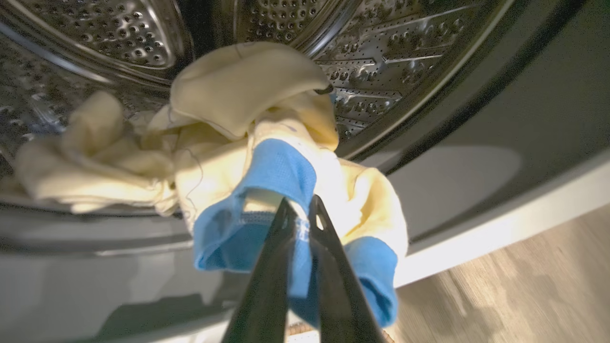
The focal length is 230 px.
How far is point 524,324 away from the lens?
0.523 m

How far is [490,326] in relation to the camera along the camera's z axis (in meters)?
0.507

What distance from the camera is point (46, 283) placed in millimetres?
132

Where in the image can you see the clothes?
(267, 172)

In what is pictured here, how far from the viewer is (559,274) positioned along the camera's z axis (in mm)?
599

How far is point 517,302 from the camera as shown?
1.806 ft

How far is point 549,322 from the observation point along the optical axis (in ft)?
1.750

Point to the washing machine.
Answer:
(457, 190)
